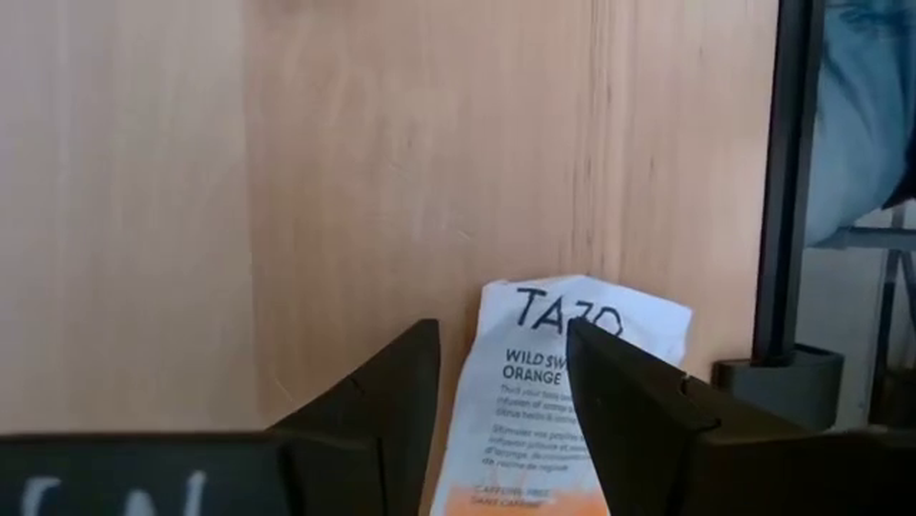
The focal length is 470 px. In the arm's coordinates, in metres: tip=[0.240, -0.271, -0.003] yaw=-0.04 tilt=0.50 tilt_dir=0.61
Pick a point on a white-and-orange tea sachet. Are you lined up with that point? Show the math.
White-and-orange tea sachet: pixel (551, 387)
Where the gripper would land: (504, 343)
Gap right in the image ≈ 0.009 m
Gap up in the image ≈ -0.010 m
Image right, in the arm's axes = (cos(yaw), sin(yaw)) = (cos(-0.04), sin(-0.04)) = (0.999, -0.040)
Image up, in the arm's axes = (-sin(yaw), cos(yaw)) = (0.040, 0.999)
Move = gap right × image right + gap up × image up = 0.009 × (0.999, -0.040) + (-0.010) × (0.040, 0.999) = (0.009, -0.010) m
Target = tip + move = (0.240, -0.271) + (0.009, -0.010) = (0.249, -0.281) m
Length of the move = √(0.009² + (-0.010)²) = 0.013 m
Lined up (within 0.02 m)? 0.013 < 0.02, so yes
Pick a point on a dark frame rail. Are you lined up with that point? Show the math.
Dark frame rail: pixel (786, 187)
Where the gripper would land: (504, 343)
Gap right in the image ≈ 0.091 m
Gap up in the image ≈ 0.040 m
Image right, in the arm's axes = (cos(yaw), sin(yaw)) = (cos(-0.04), sin(-0.04)) = (0.999, -0.040)
Image up, in the arm's axes = (-sin(yaw), cos(yaw)) = (0.040, 0.999)
Move = gap right × image right + gap up × image up = 0.091 × (0.999, -0.040) + 0.040 × (0.040, 0.999) = (0.093, 0.036) m
Target = tip + move = (0.240, -0.271) + (0.093, 0.036) = (0.333, -0.235) m
Length of the move = √(0.093² + 0.036²) = 0.100 m
Lined up (within 0.02 m)? 0.100 ≥ 0.02, so no
